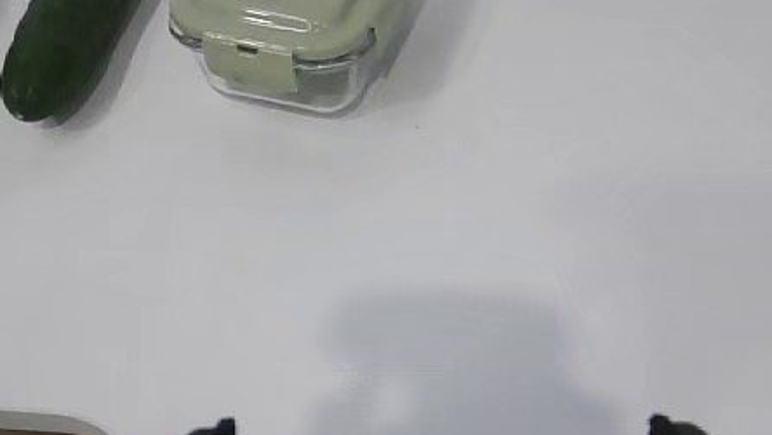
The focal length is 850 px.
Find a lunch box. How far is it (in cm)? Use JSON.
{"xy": [301, 6], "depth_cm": 40.4}
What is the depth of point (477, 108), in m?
0.446
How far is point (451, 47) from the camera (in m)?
0.475
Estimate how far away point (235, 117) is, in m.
0.443
